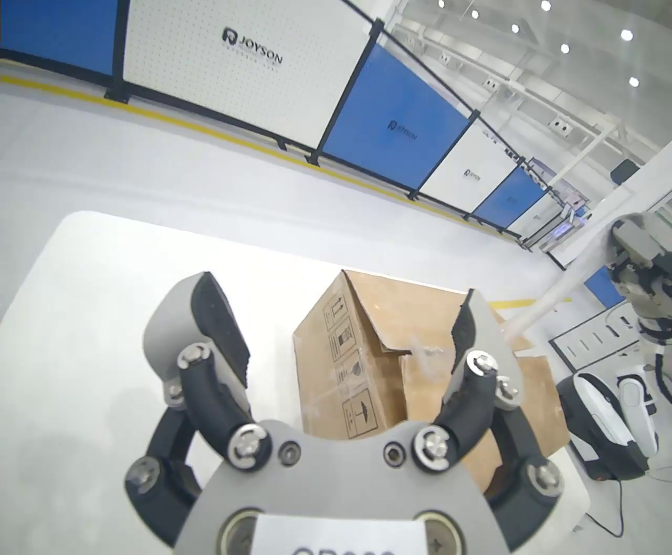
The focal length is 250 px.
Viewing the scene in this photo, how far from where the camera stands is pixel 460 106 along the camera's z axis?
8.091 ft

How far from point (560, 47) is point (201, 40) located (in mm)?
6243

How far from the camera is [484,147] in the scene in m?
2.892

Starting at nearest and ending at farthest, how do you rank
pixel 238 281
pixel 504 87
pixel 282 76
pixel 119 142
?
pixel 238 281
pixel 119 142
pixel 282 76
pixel 504 87

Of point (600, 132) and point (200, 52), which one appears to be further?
point (600, 132)

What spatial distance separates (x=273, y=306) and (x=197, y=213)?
114.7 cm

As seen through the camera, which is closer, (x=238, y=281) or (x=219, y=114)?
(x=238, y=281)

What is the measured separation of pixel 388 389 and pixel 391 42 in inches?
100.54

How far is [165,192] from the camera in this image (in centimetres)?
126.6

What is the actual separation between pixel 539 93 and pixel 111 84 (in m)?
6.715

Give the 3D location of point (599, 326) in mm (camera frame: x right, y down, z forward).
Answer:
(2406, 450, 2185)

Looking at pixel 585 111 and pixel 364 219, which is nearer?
pixel 364 219

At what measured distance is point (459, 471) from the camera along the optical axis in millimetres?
54

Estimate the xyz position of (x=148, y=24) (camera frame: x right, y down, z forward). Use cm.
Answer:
(-114.3, -149.5, 132.1)

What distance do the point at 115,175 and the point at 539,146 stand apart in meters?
6.855

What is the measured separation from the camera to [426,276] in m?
2.108

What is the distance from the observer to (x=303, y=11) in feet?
5.004

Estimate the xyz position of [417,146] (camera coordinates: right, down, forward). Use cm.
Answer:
(80.6, -139.2, 263.3)

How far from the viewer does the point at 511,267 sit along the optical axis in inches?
139.70

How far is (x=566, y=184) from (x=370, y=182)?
4.904 meters

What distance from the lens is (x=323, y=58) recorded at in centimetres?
177.7

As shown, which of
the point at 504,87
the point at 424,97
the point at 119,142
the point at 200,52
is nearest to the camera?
the point at 119,142

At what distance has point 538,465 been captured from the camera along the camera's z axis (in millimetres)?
61
